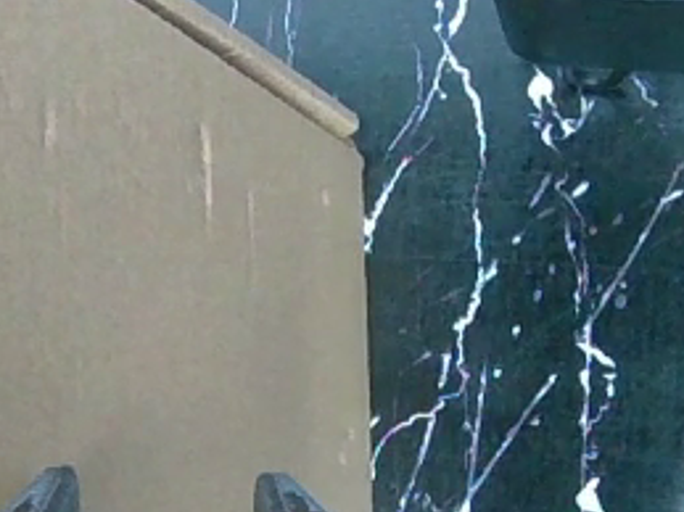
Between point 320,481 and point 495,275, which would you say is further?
point 495,275

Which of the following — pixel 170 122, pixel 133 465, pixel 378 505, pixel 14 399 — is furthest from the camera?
pixel 378 505

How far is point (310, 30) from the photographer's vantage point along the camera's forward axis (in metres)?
0.301

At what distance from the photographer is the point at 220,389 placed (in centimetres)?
20.3

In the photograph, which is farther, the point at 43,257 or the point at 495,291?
the point at 495,291

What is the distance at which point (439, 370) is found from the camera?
27.5cm

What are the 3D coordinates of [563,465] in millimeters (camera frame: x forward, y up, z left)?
(264, -52, -54)

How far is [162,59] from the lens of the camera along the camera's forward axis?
0.654ft

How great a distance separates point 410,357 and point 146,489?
11.6 cm

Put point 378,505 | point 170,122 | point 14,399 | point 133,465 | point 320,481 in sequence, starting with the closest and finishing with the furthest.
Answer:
point 14,399
point 133,465
point 170,122
point 320,481
point 378,505

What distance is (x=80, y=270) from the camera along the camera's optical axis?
0.555ft

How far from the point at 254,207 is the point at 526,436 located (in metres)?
0.094

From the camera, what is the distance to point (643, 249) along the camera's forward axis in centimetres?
26.8

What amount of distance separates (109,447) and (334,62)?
6.27 inches

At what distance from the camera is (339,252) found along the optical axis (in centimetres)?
27.0

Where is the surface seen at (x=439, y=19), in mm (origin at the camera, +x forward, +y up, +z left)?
(292, 63, -25)

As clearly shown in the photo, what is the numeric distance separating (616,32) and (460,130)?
0.207ft

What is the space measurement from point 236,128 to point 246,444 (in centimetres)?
6.8

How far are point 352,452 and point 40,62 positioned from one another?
0.451 ft

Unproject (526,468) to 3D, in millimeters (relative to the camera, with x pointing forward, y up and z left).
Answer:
(266, -54, -46)

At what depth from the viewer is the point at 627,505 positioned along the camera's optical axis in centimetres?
25.8

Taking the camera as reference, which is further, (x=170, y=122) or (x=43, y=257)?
(x=170, y=122)

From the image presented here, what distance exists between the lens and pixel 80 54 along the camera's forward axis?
177 mm
